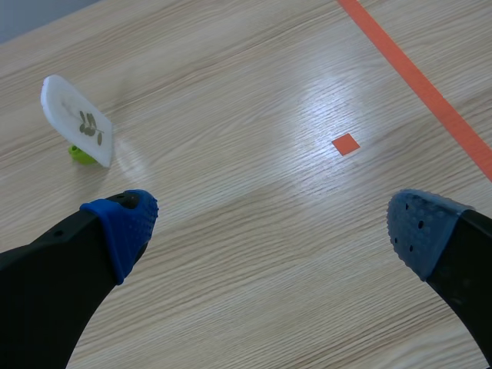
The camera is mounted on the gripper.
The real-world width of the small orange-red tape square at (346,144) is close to 20 mm.
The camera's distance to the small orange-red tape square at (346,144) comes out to 305 mm.
